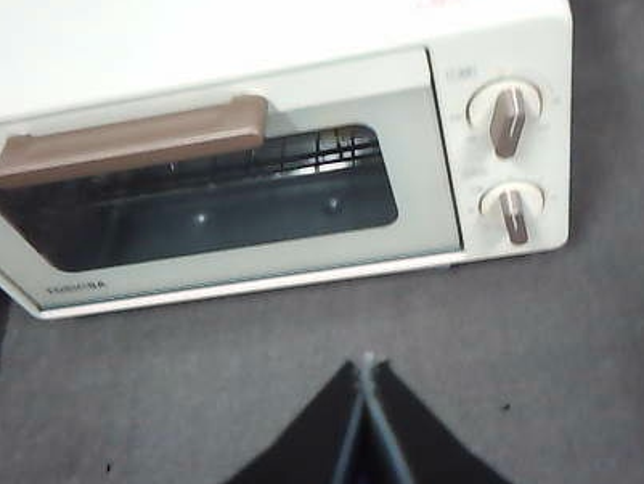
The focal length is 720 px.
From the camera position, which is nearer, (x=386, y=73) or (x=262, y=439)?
(x=386, y=73)

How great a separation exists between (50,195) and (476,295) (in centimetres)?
27.1

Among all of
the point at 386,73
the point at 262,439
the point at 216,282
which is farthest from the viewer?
the point at 216,282

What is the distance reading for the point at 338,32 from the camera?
336mm

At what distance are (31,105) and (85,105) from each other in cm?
2.9

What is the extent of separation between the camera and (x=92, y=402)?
49.4cm

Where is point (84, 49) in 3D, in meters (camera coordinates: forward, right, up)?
(0.378, -0.120, 0.098)

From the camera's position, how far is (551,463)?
0.396m

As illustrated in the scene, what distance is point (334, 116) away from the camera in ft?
1.175

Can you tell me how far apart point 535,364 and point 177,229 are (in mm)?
238

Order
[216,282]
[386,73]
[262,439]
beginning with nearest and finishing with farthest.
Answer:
[386,73], [262,439], [216,282]

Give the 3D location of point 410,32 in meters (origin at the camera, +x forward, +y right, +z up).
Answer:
(0.324, 0.040, 0.094)

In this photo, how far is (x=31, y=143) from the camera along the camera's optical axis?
36.5 centimetres

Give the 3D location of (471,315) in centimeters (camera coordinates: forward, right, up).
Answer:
(46.3, 9.7, -4.8)

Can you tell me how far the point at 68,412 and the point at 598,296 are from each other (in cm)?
35.3

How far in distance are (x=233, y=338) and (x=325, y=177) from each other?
0.468 feet

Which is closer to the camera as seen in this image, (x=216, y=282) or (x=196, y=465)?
(x=196, y=465)

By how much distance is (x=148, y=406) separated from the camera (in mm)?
482

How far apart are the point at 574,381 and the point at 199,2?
29.8cm

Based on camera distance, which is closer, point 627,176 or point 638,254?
point 638,254

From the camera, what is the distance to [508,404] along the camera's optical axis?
422 mm

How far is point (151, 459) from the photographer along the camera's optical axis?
459mm

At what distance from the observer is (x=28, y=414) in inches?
19.71
